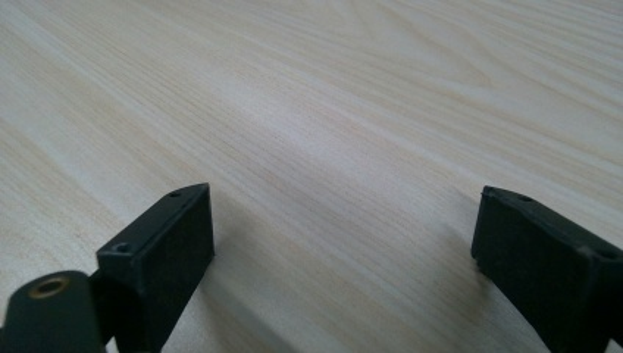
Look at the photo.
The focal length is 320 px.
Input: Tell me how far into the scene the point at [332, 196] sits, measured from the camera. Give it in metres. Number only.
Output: 0.109
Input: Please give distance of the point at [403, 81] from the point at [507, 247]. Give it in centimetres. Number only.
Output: 8.3
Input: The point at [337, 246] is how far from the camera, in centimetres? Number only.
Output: 10.0
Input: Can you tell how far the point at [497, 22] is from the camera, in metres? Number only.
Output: 0.155
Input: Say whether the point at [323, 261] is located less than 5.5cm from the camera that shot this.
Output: No
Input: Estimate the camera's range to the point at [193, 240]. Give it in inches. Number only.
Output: 2.9
